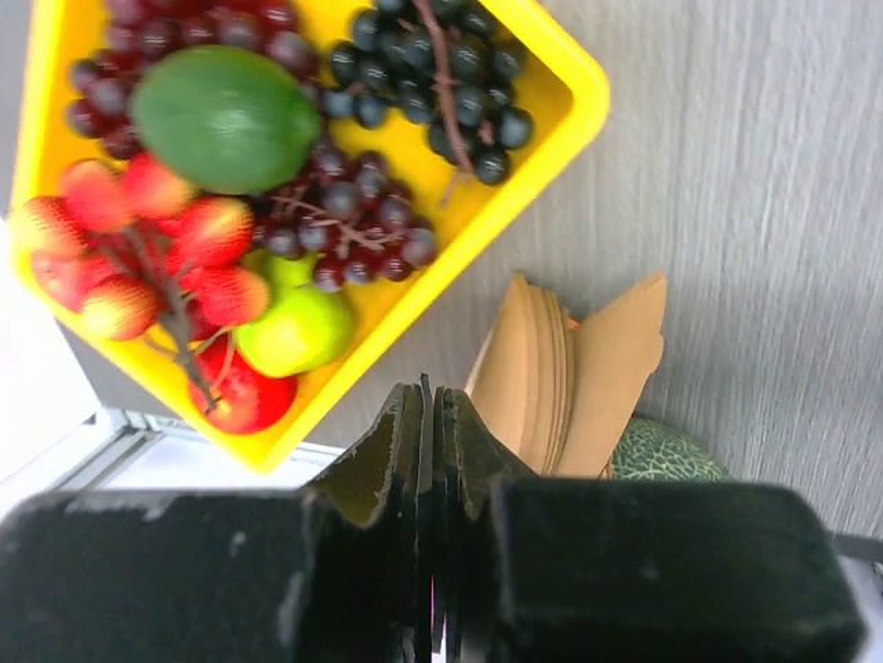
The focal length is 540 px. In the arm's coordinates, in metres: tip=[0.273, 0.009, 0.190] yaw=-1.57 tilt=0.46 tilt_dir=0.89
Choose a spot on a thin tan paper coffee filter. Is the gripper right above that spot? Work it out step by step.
Thin tan paper coffee filter: at (621, 344)
Going straight down, the gripper lands at: (553, 192)
Offset right in the picture ~ 0.050 m
Offset up in the picture ~ -0.053 m
Picture right, in the arm's axes = (cos(yaw), sin(yaw)) = (cos(-1.57), sin(-1.57)) = (0.001, -1.000)
Picture up, in the arm's axes = (-sin(yaw), cos(yaw)) = (1.000, 0.001)
Move = offset right * picture right + offset up * picture up = 0.050 * (0.001, -1.000) + (-0.053) * (1.000, 0.001) = (-0.053, -0.050) m
Goal = tip + move = (0.273, 0.009) + (-0.053, -0.050) = (0.220, -0.041) m
Distance to move = sqrt((-0.053)**2 + (-0.050)**2) = 0.073 m
Lined up (within 0.02 m)? 0.073 >= 0.02, so no
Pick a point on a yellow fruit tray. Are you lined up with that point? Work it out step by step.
Yellow fruit tray: at (571, 125)
Going straight down, the gripper lands at: (553, 192)
Offset right in the picture ~ 0.013 m
Offset up in the picture ~ 0.049 m
Picture right, in the arm's axes = (cos(yaw), sin(yaw)) = (cos(-1.57), sin(-1.57)) = (0.001, -1.000)
Picture up, in the arm's axes = (-sin(yaw), cos(yaw)) = (1.000, 0.001)
Move = offset right * picture right + offset up * picture up = 0.013 * (0.001, -1.000) + 0.049 * (1.000, 0.001) = (0.049, -0.013) m
Goal = tip + move = (0.273, 0.009) + (0.049, -0.013) = (0.322, -0.004) m
Distance to move = sqrt(0.049**2 + (-0.013)**2) = 0.051 m
Lined up (within 0.02 m)? 0.051 >= 0.02, so no
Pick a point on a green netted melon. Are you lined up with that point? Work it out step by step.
Green netted melon: at (654, 452)
Going straight down, the gripper lands at: (553, 192)
Offset right in the picture ~ 0.079 m
Offset up in the picture ~ -0.109 m
Picture right, in the arm's axes = (cos(yaw), sin(yaw)) = (cos(-1.57), sin(-1.57)) = (0.001, -1.000)
Picture up, in the arm's axes = (-sin(yaw), cos(yaw)) = (1.000, 0.001)
Move = offset right * picture right + offset up * picture up = 0.079 * (0.001, -1.000) + (-0.109) * (1.000, 0.001) = (-0.109, -0.079) m
Goal = tip + move = (0.273, 0.009) + (-0.109, -0.079) = (0.164, -0.070) m
Distance to move = sqrt((-0.109)**2 + (-0.079)**2) = 0.135 m
Lined up (within 0.02 m)? 0.135 >= 0.02, so no
